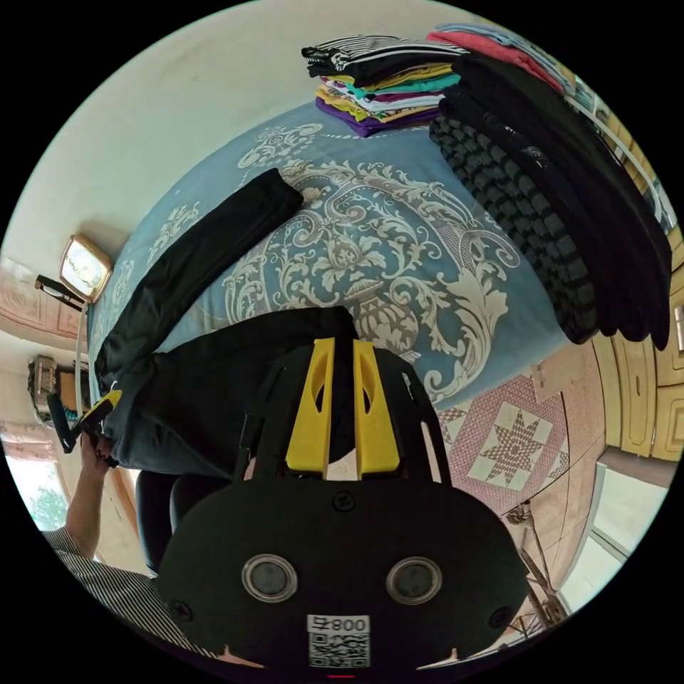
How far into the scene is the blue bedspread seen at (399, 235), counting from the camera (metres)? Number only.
0.210
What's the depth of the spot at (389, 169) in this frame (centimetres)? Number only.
23.4
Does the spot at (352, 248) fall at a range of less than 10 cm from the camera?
No.
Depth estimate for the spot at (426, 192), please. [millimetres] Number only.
214
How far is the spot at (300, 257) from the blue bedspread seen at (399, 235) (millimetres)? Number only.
126
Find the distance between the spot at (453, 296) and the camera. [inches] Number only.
7.2
